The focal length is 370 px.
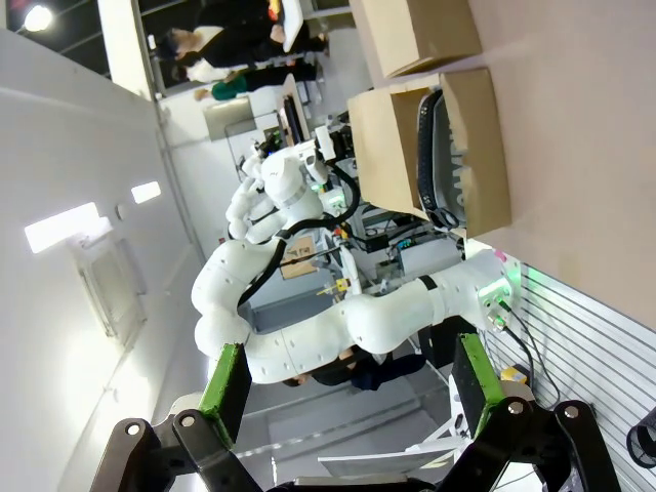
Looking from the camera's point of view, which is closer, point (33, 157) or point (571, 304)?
point (571, 304)

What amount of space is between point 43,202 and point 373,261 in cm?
238.5

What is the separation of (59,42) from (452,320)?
6.825 meters

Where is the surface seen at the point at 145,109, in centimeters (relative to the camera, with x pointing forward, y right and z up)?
(457.6, -259.5, 206.0)

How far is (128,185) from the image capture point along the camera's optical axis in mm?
3567

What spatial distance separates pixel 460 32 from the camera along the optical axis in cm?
43.2

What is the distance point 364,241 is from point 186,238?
11.753 feet

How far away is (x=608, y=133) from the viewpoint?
0.296 meters

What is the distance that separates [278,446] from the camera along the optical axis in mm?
3858

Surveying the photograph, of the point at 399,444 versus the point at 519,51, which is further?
the point at 399,444

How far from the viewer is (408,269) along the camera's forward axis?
263.0cm

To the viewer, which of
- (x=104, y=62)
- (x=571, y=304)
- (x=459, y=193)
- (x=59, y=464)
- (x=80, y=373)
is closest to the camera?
(x=459, y=193)

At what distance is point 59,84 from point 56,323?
1.998 meters

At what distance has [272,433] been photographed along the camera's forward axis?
13.273 feet

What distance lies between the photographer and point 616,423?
0.503 metres

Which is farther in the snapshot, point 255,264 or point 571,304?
point 255,264

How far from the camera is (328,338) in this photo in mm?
776

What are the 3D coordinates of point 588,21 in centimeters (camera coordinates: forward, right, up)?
(25.3, 26.2, 23.5)

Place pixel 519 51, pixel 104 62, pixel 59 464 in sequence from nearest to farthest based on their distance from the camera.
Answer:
pixel 519 51, pixel 59 464, pixel 104 62

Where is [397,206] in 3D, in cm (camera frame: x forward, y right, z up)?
(75.0, 14.1, 9.8)

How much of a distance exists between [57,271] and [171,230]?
2.754 m

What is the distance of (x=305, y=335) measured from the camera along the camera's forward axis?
2.540ft

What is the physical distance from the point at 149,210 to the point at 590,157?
4.398 metres
